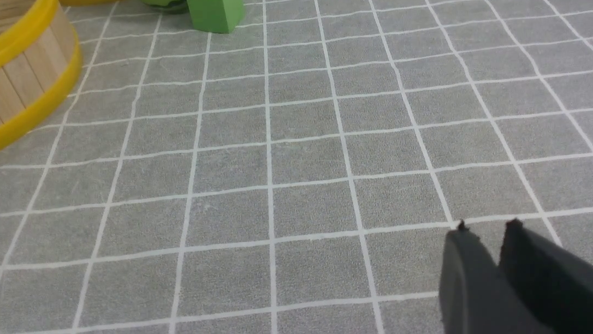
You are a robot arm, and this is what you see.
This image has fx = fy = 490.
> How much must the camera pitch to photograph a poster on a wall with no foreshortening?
45 deg
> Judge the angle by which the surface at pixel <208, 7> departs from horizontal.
89 deg
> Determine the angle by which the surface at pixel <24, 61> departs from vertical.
5 deg
